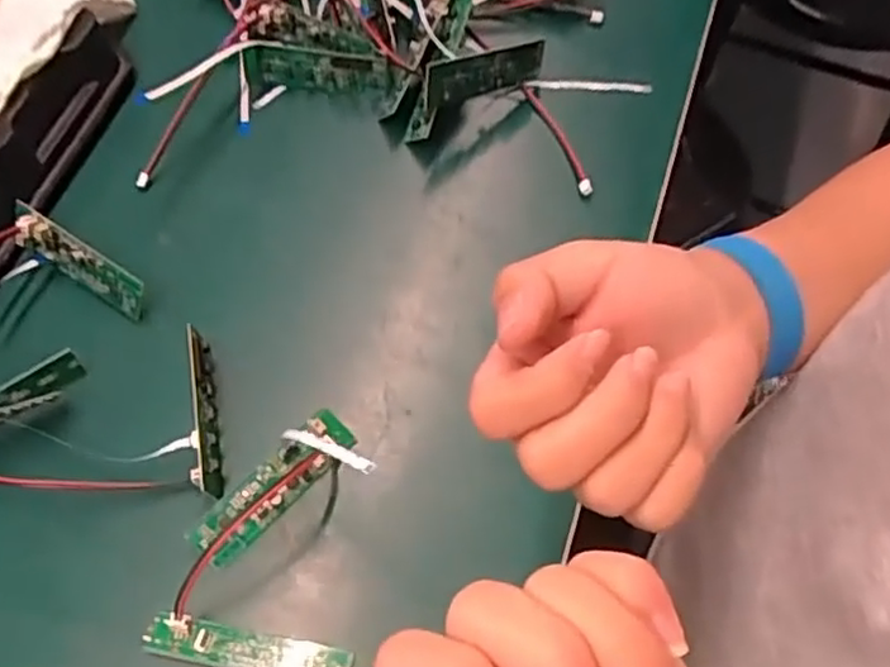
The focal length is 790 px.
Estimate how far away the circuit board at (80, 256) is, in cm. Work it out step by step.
Edge pixels: (15, 220), (144, 305)
Physical size ≈ 7.5 cm
Size in the image = √((144 - 15)² + (305 - 220)²) = 154 px
Distance = focal length · physical size / size in the image = 790 · 7.5 / 154 = 38.5 cm
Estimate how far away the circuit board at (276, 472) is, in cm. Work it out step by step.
Edge pixels: (203, 549), (341, 422)
Physical size ≈ 8.2 cm
Size in the image = √((341 - 203)² + (549 - 422)²) = 188 px
Distance = focal length · physical size / size in the image = 790 · 8.2 / 188 = 34.5 cm
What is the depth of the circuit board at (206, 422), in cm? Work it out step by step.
Edge pixels: (203, 337), (209, 495)
Physical size ≈ 7.1 cm
Size in the image = √((209 - 203)² + (495 - 337)²) = 158 px
Distance = focal length · physical size / size in the image = 790 · 7.1 / 158 = 35.5 cm
